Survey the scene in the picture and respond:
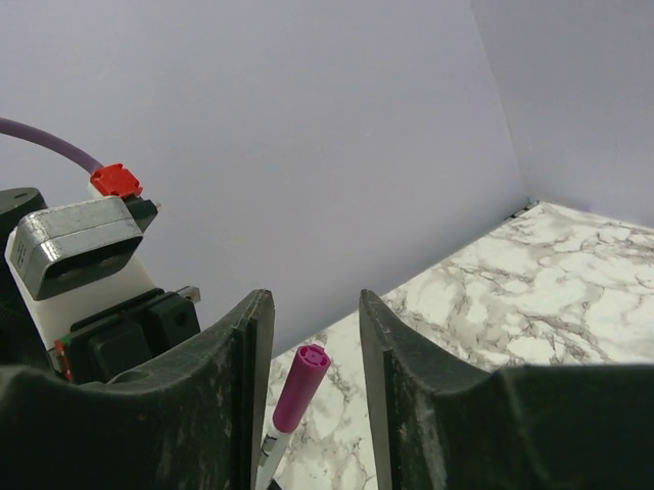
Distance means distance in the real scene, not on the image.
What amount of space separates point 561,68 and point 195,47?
0.520m

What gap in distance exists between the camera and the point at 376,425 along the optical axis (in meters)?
0.091

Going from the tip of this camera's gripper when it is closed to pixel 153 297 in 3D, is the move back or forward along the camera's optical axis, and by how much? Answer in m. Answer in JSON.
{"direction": "forward", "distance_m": 0.069}

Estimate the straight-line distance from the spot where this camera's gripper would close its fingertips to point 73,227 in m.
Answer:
0.102

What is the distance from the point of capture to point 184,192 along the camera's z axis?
0.616 m

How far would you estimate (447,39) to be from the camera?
65.9cm

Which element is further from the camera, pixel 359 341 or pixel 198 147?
pixel 359 341

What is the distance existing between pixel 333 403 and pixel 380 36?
22.06 inches

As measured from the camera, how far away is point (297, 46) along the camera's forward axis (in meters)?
0.598

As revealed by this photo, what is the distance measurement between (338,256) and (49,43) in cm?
51.6

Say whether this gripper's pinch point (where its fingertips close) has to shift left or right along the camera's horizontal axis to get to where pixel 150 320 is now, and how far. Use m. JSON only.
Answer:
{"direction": "left", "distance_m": 0.086}

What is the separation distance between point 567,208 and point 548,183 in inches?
2.41

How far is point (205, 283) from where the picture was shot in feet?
2.191

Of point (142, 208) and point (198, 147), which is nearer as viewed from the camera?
point (142, 208)

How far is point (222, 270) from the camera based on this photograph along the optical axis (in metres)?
0.671

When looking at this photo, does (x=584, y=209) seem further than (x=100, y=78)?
Yes

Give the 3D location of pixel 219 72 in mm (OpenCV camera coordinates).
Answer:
(-161, -255, 579)

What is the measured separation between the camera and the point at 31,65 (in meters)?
0.513

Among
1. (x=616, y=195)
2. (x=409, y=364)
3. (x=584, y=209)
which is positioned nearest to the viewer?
(x=409, y=364)

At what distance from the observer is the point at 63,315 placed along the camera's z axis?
0.609 ft

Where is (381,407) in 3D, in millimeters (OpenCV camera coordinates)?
(10, 32, 81)

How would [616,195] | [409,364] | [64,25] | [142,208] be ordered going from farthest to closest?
[616,195], [64,25], [142,208], [409,364]

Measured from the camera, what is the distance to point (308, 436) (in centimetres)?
52.5

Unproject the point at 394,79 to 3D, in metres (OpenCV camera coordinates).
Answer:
(0.106, -0.277, 0.654)

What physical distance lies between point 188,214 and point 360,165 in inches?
11.51

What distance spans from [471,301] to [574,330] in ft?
0.489

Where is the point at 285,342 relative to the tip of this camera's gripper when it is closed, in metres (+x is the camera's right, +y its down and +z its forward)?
(-0.077, 0.156, 0.595)
